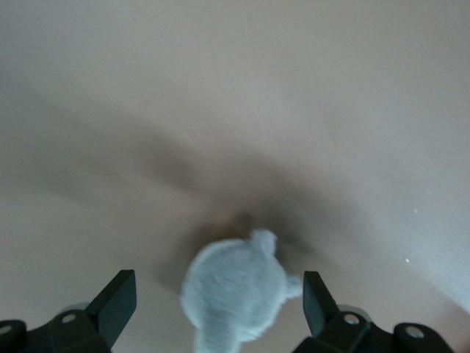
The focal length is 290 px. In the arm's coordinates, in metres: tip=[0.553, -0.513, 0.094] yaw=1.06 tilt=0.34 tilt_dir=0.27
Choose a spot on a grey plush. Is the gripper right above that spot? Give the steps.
Grey plush: pixel (235, 294)
Going straight down, the gripper lands at: (199, 218)
Error right in the image ~ 0.017 m
Error up in the image ~ -0.037 m
Image right, in the arm's axes = (cos(yaw), sin(yaw)) = (cos(1.06), sin(1.06)) = (0.489, 0.872)
Image up, in the arm's axes = (-sin(yaw), cos(yaw)) = (-0.872, 0.489)
Move = error right * image right + error up * image up = 0.017 * (0.489, 0.872) + (-0.037) * (-0.872, 0.489) = (0.041, -0.003) m
New position = tip + move = (0.553, -0.513) + (0.041, -0.003) = (0.594, -0.516) m
Length of the move = sqrt(0.041**2 + (-0.003)**2) = 0.041 m
Lined up (within 0.02 m)? 0.041 >= 0.02, so no
